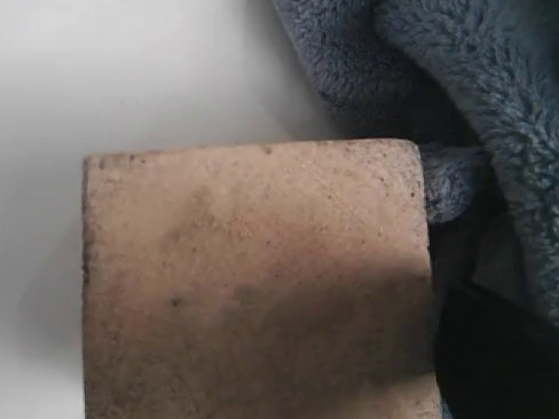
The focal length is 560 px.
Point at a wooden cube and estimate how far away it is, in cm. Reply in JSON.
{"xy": [259, 305], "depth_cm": 12.3}
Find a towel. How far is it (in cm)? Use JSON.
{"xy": [430, 44], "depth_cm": 16.1}
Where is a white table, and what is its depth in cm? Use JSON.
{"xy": [6, 111], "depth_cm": 20.0}
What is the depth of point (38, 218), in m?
0.199
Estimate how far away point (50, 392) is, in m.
0.196
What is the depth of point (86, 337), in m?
0.120
